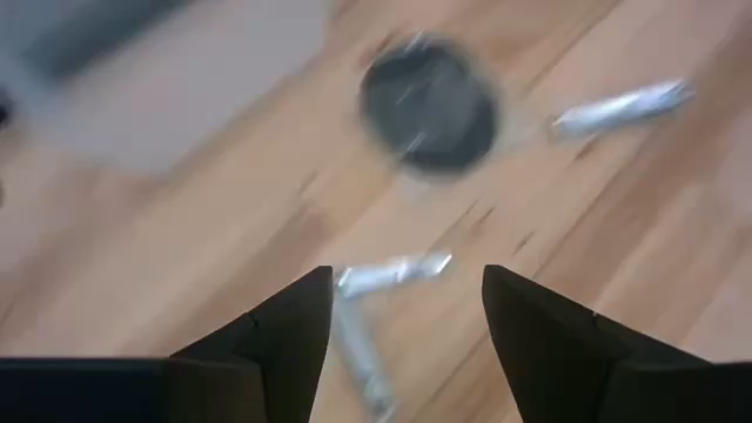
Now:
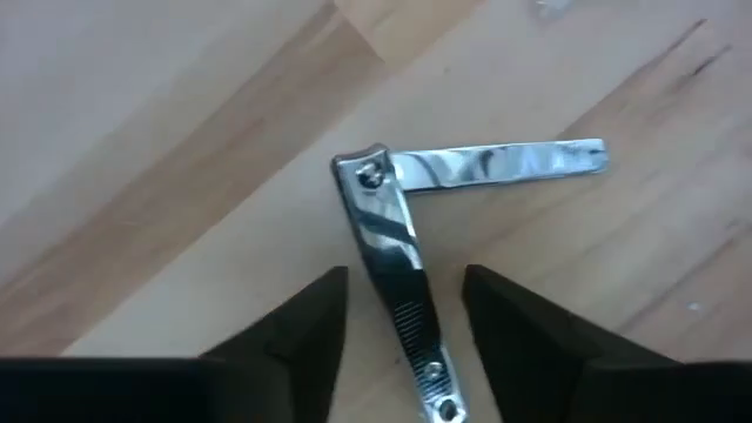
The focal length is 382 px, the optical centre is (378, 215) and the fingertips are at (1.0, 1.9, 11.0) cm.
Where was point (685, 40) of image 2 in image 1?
[477, 202]
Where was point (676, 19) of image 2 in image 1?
[472, 195]
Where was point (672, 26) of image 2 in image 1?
[468, 198]
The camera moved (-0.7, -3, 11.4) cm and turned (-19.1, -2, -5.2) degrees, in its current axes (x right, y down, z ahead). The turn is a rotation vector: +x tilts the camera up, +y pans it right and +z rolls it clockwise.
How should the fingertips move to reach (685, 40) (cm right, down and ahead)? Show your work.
Match in image 1: (477, 202)
Lens distortion: small
Corrected for the turn = (477, 202) rotated by (19.1, 2, 5.2) degrees = (506, 78)
Parallax in x = 506 − 685 = -179 px
Pixels from centre = 506 − 378 = 128 px
Depth = (focal length × move right − pixels from centre × move ahead) ÷ parallax = (382 × (-0.7) − 128 × 11.4) ÷ (-179) = (-267.4 − 1459.2) ÷ (-179) = -1726.6 ÷ (-179) = 9.6 cm
Right of the camera ≈ 7.9 cm
Down from the camera ≈ -4.5 cm
From the fingertips = (right, down, depth) − fingertips = (7.9, -4.5, 9.6) − (1.0, 1.9, 11.0) = (6.9, -6.4, -1.4) cm
Between the fingers? no
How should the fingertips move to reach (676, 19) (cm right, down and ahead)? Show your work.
Match in image 1: (472, 195)
Lens distortion: small
Corrected for the turn = (472, 195) rotated by (19.1, 2, 5.2) degrees = (502, 70)
Parallax in x = 502 − 676 = -174 px
Pixels from centre = 502 − 378 = 124 px
Depth = (focal length × move right − pixels from centre × move ahead) ÷ parallax = (382 × (-0.7) − 124 × 11.4) ÷ (-174) = (-267.4 − 1413.6) ÷ (-174) = -1681 ÷ (-174) = 9.7 cm
Right of the camera = (x − centre x) × depth ÷ focal length = (676 − 378) × 9.7 ÷ 382 = 7.6 cm
Down from the camera = (y − centre y) × depth ÷ focal length = (19 − 215) × 9.7 ÷ 382 = -5.0 cm
From the fingertips = (right, down, depth) − fingertips = (7.6, -5.0, 9.7) − (1.0, 1.9, 11.0) = (6.6, -6.9, -1.3) cm
Between the fingers? no
